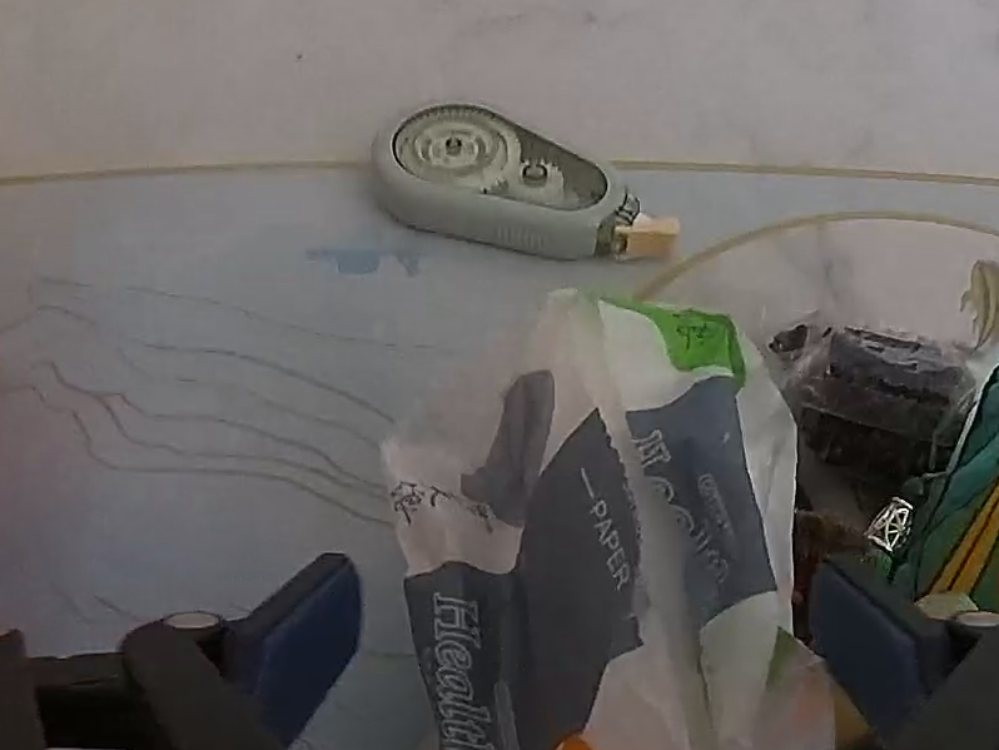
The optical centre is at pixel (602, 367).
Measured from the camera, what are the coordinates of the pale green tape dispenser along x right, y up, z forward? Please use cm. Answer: -3.9, 5.2, 27.2
